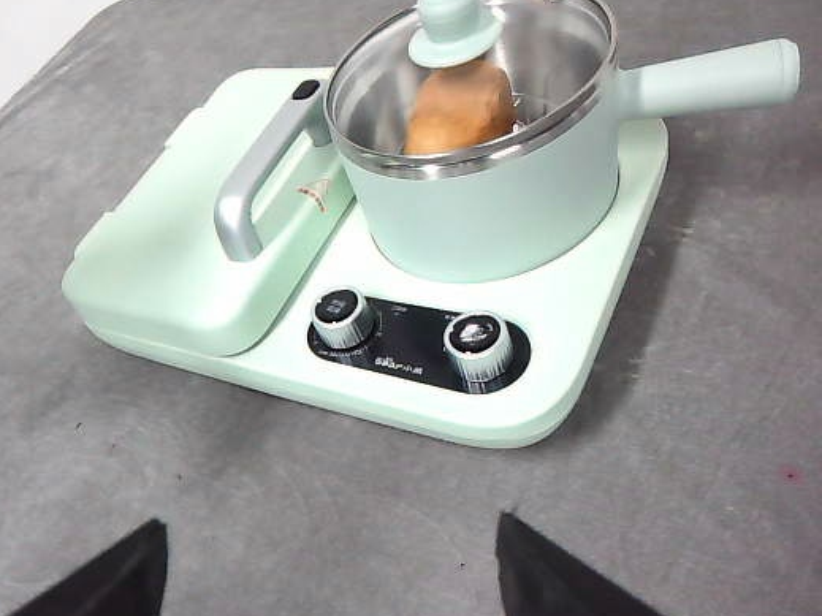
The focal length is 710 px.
Q: Would it be wrong to say the lid at <537, 57> is in the right half of the picture?
(A) yes
(B) no
A: (B) no
Q: Judging by the camera image, is 'the gripper is not to the left of the tan potato at <458, 108>' false or true?
(A) true
(B) false
A: (B) false
Q: A hand reaching in from which edge of the photo is more likely to knock the lid at <537, 57>, left or right?
(A) left
(B) right
A: (B) right
